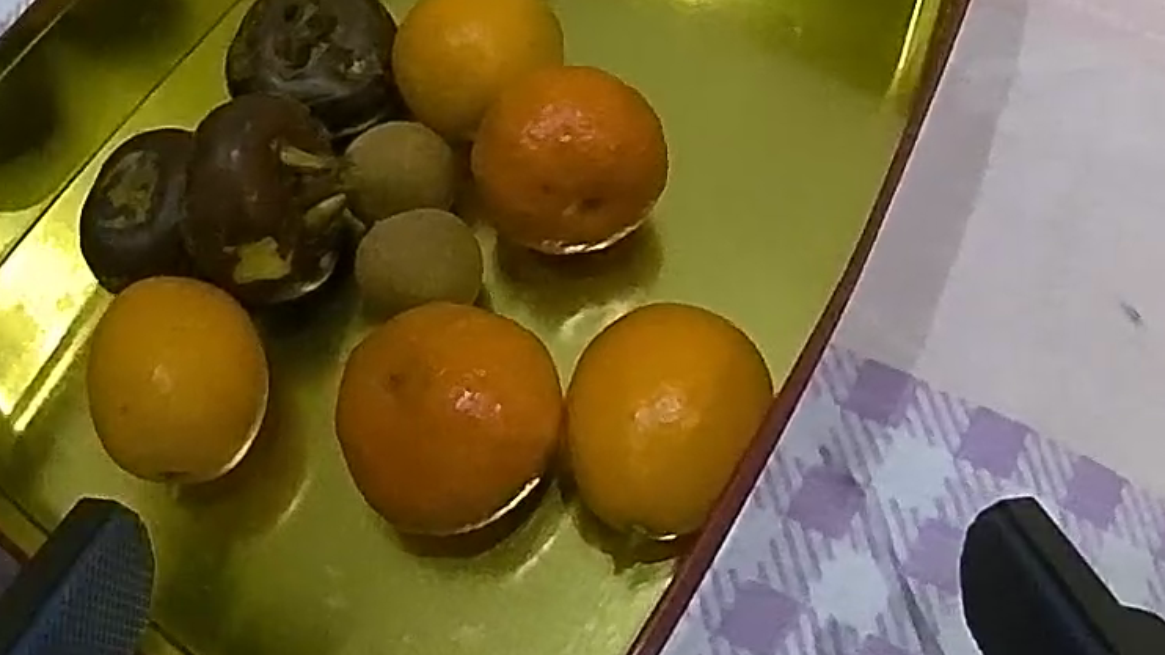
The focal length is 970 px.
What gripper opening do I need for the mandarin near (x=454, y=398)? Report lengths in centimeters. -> I'd put it at 3.8 cm.
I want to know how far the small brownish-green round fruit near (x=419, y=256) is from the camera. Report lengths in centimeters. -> The depth is 18.5 cm.
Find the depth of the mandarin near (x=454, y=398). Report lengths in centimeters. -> That's 15.3 cm.
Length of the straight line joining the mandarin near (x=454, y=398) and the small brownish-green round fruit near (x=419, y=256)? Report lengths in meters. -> About 0.040 m.
